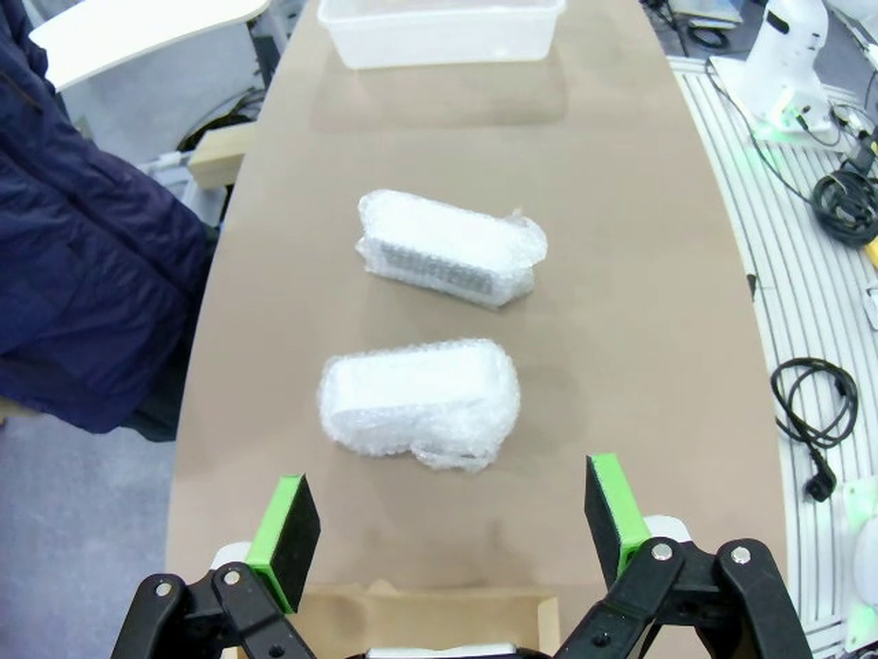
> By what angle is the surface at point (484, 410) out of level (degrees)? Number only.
16
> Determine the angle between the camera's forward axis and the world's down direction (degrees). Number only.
24
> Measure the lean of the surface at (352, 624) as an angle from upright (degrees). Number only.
89
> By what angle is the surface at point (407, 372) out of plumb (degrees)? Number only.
79
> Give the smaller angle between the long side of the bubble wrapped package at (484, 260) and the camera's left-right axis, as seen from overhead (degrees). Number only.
17
